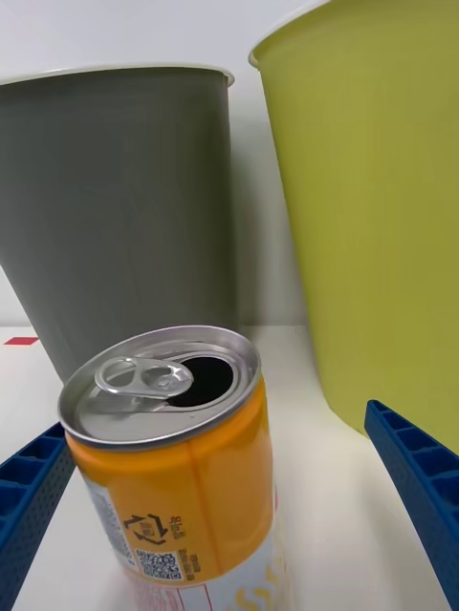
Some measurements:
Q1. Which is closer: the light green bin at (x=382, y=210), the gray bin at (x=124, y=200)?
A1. The light green bin

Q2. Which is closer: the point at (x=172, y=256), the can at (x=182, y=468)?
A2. The can at (x=182, y=468)

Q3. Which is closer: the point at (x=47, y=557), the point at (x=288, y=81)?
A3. The point at (x=288, y=81)

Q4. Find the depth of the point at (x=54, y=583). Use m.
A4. Around 0.185 meters

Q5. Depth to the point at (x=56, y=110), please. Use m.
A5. Around 0.174 meters

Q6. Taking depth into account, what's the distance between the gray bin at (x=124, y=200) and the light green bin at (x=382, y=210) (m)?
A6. Around 0.131 meters

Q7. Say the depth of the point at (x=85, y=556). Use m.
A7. Around 0.196 meters

